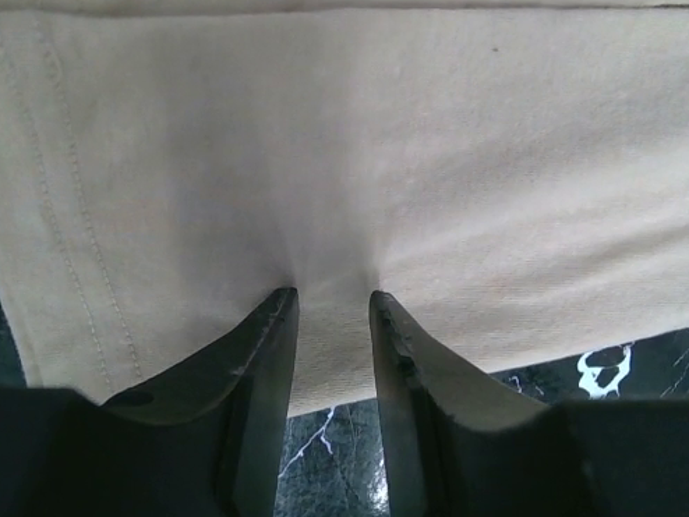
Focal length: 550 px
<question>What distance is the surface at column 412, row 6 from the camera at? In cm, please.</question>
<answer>approximately 12.4 centimeters</answer>
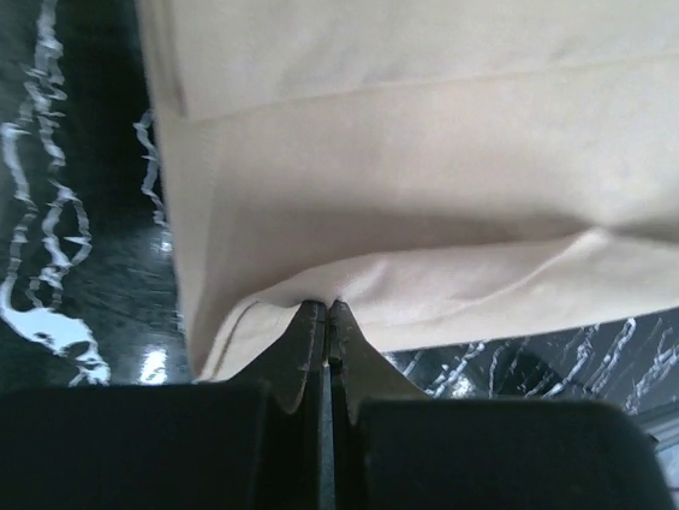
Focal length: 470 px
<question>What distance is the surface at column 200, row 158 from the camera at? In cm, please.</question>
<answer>approximately 14.9 centimeters</answer>
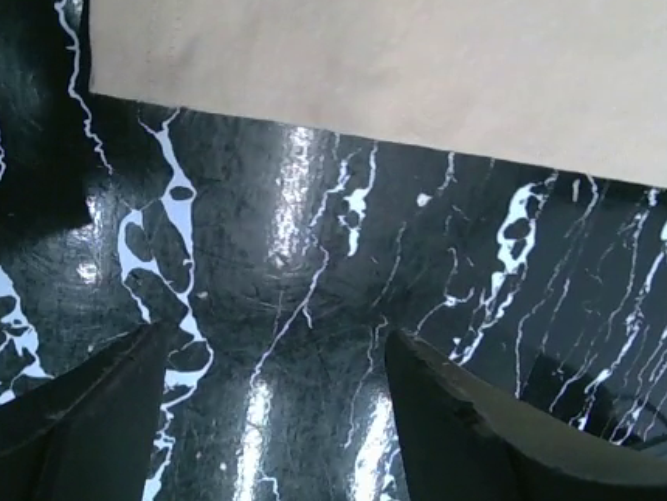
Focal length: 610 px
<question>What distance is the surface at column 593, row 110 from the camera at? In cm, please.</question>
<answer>approximately 26.5 centimeters</answer>
